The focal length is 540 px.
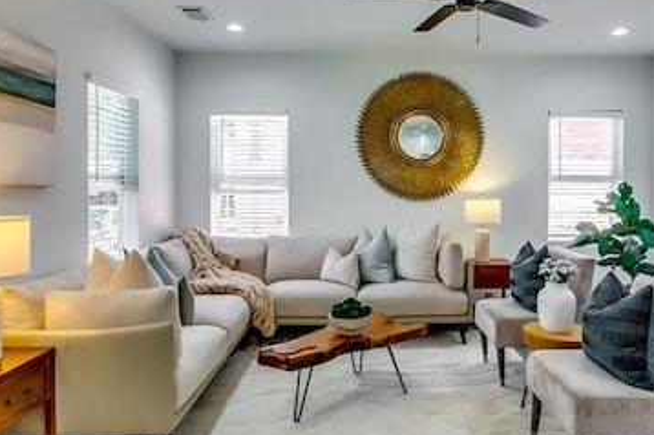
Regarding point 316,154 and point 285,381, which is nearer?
point 285,381

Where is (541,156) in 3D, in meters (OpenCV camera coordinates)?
(2.29, -0.65, 5.51)

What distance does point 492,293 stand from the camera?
17.0ft

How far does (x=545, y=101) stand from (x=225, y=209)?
3.56 m

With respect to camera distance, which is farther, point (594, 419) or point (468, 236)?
point (468, 236)

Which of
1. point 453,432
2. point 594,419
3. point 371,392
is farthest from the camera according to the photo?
point 371,392

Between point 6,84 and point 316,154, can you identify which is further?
point 316,154

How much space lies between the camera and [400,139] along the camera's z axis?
18.1ft

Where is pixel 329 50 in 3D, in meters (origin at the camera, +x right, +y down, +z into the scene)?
(0.04, -1.69, 5.35)

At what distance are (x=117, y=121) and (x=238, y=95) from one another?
151 centimetres

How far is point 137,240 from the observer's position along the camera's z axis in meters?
4.77

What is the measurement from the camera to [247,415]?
10.7 ft

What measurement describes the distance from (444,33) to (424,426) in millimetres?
3292

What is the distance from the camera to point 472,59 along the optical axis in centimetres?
545

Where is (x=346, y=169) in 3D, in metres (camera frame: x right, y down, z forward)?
(0.22, -0.51, 5.60)

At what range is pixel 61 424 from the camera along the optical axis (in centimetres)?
262

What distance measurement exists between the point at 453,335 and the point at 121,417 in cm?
302

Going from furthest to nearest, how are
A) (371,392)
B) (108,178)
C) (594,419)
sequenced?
1. (108,178)
2. (371,392)
3. (594,419)

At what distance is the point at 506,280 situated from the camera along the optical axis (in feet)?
15.1

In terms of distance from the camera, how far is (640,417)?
7.13 ft

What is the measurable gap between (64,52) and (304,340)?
241cm

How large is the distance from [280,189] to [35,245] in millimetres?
2700

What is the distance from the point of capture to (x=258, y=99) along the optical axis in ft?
18.4
